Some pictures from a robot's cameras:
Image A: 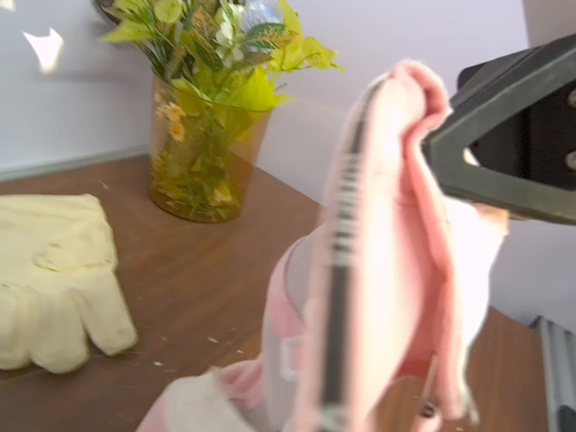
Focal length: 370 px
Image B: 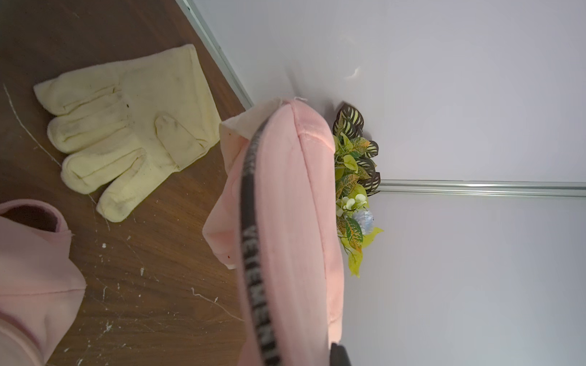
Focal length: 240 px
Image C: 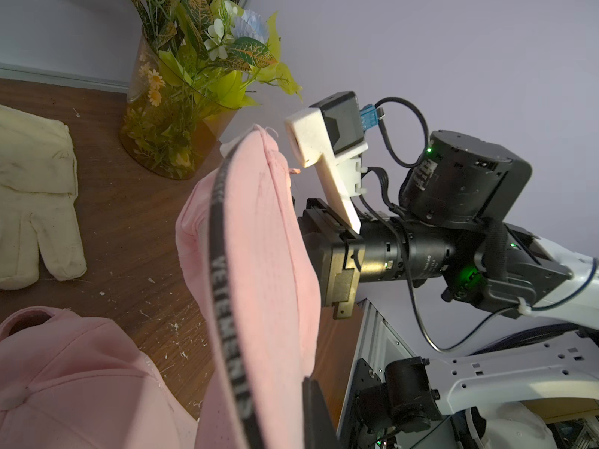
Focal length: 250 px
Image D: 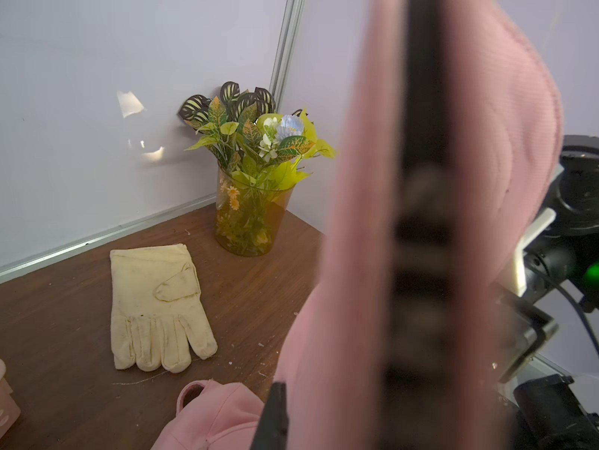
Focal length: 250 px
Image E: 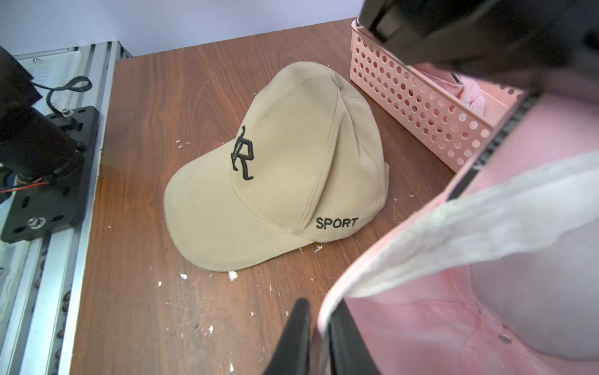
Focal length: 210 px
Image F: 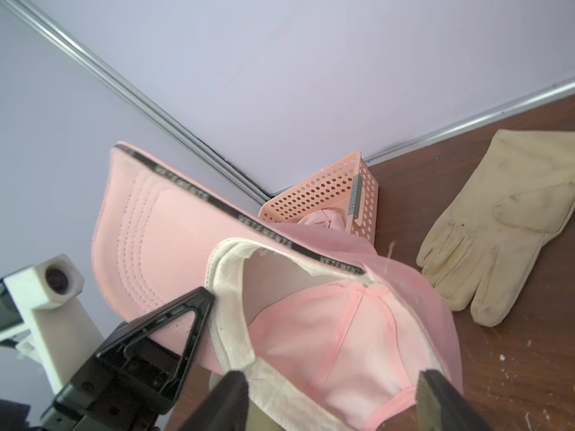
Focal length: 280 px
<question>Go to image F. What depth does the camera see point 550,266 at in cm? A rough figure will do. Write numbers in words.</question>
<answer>Twenty-six centimetres.</answer>
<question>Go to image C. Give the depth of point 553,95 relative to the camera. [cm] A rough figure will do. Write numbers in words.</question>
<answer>Forty-seven centimetres.</answer>
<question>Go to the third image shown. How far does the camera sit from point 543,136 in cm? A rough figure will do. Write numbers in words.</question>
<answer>Forty-eight centimetres.</answer>
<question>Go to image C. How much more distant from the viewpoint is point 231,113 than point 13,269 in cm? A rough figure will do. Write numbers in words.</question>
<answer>Twenty-one centimetres.</answer>
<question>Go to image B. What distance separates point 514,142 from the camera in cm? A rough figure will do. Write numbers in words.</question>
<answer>Forty-seven centimetres.</answer>
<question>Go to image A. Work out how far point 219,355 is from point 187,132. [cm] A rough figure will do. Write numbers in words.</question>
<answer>Twenty-seven centimetres.</answer>
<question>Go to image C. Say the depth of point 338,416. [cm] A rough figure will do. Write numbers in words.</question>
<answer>Forty-one centimetres.</answer>
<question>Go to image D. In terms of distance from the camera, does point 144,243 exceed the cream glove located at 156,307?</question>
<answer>Yes.</answer>
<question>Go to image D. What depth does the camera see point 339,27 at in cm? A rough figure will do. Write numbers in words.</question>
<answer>Fifty-nine centimetres.</answer>
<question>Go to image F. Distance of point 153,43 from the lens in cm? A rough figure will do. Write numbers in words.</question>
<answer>Fifty-nine centimetres.</answer>
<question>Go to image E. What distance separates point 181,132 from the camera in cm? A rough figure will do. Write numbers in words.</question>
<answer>Thirty-three centimetres.</answer>
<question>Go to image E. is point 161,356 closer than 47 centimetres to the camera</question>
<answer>Yes.</answer>
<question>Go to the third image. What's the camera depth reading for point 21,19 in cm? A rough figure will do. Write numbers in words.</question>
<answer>Thirty-five centimetres.</answer>
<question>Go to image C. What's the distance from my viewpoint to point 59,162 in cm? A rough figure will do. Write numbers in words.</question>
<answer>Thirty-two centimetres.</answer>
